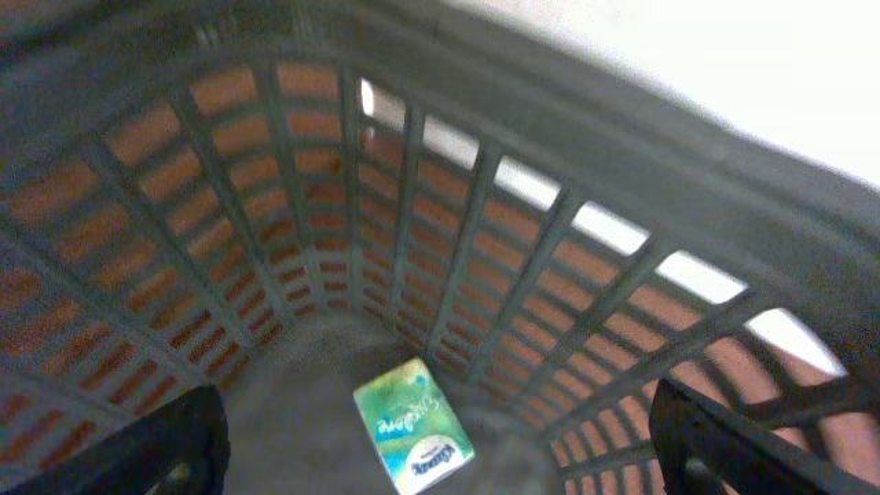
The small teal packet @ (417, 433) lies ahead of the gripper tips, along the gripper axis, by 14 centimeters.
The end effector points straight at the small teal packet @ (417, 433) after shifting 2 centimeters to the left and 17 centimeters down.
